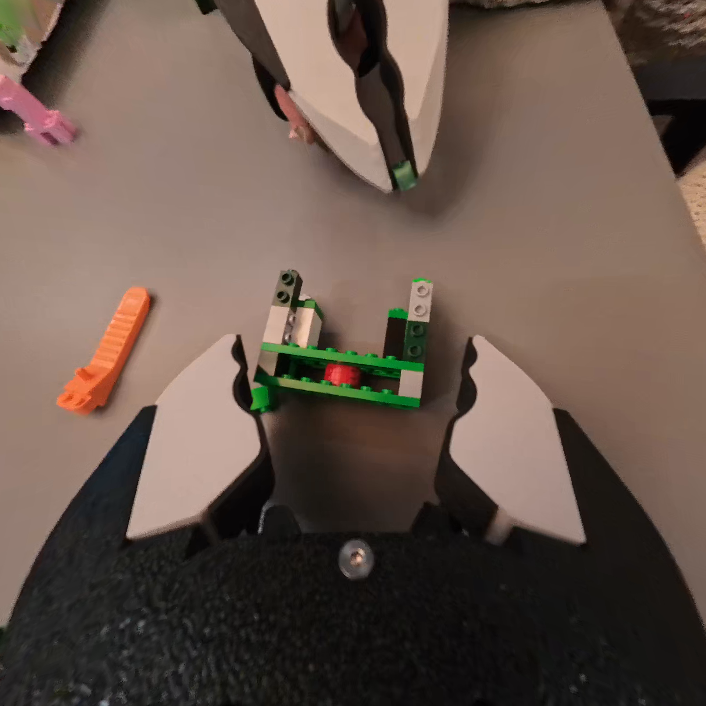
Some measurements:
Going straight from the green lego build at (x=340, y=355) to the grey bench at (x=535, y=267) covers 11.1 cm.
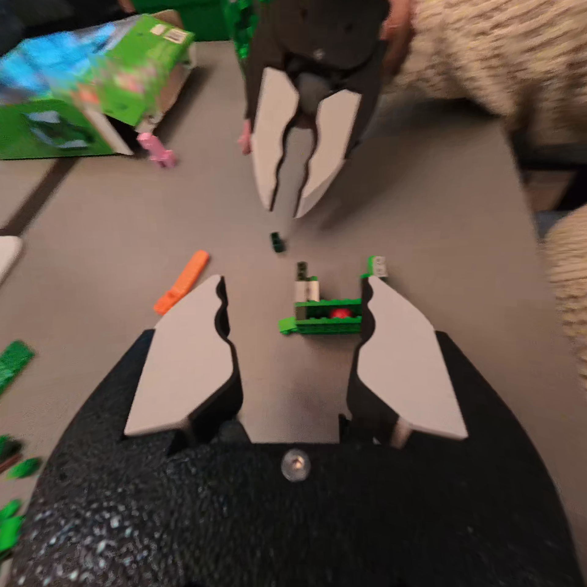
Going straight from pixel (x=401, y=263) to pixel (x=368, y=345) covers 15.1 cm.
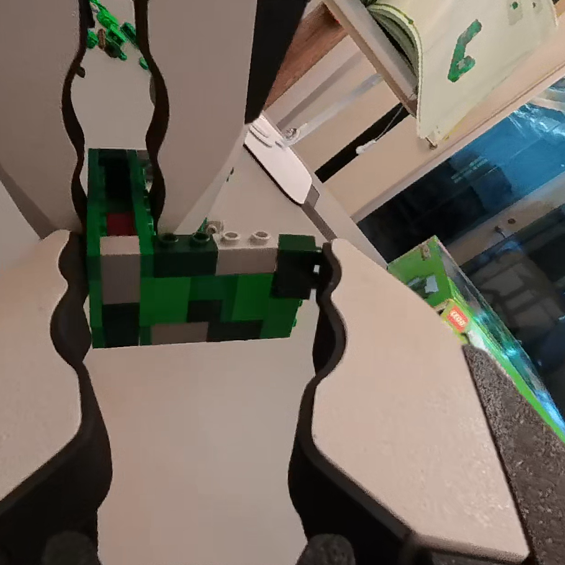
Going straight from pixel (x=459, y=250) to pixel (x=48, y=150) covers 430.3 cm.
